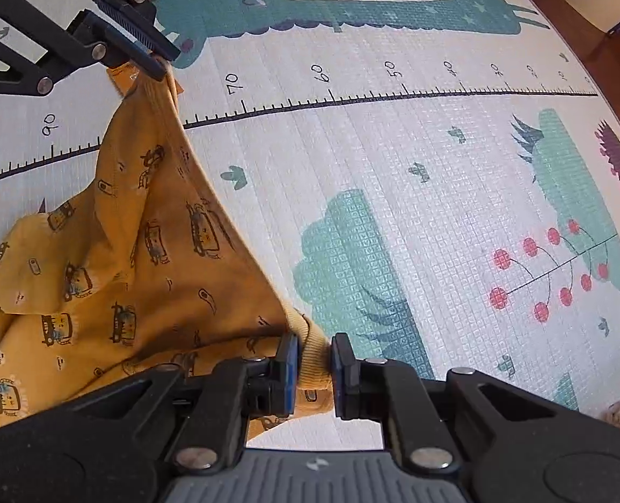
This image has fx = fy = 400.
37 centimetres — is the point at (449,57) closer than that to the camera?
No.
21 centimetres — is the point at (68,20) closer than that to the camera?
No.
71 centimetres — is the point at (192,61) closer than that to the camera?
Yes.
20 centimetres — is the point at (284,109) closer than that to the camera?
No.
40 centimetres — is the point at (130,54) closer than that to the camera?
Yes.
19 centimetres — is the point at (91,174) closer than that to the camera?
No.
